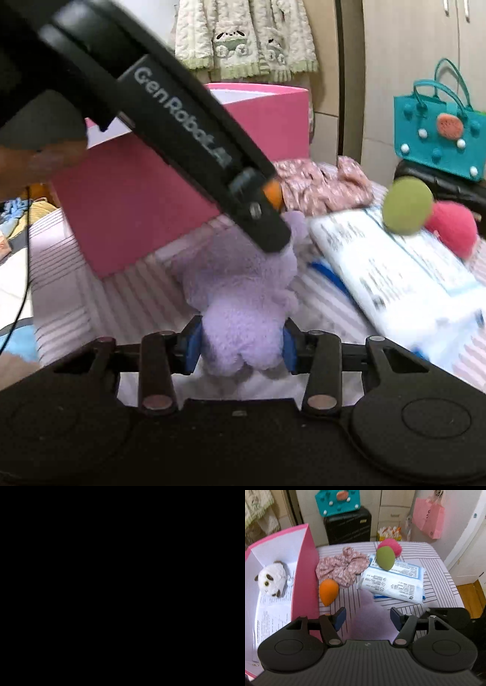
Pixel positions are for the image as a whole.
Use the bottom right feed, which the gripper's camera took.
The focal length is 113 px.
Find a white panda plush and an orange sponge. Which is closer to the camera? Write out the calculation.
White panda plush: pixel (272, 579), depth ≈ 17.8 cm
Orange sponge: pixel (328, 593), depth ≈ 20.7 cm
Comparison: 17.8 < 20.7
Answer: white panda plush
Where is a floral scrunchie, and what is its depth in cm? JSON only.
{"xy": [343, 566], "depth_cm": 23.8}
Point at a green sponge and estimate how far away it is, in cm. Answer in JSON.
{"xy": [385, 557], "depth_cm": 22.5}
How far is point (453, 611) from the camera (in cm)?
13.9
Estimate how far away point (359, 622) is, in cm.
20.9
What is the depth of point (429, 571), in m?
0.29
